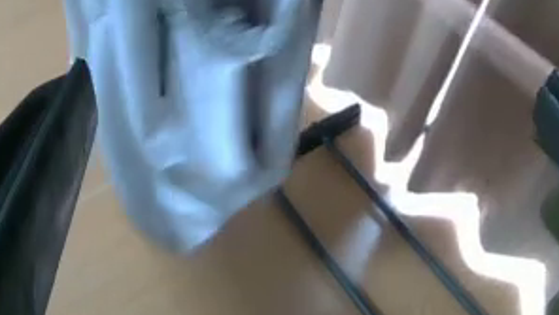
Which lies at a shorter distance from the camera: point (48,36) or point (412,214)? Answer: Should be point (412,214).
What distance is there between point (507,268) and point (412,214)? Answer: Around 0.21 m.
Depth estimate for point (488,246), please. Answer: About 1.24 m.
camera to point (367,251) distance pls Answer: 1.24 m or so.
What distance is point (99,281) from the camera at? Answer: That's 1.16 m.
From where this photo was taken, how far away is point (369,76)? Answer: 1.27 m from the camera.
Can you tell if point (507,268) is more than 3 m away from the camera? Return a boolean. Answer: false
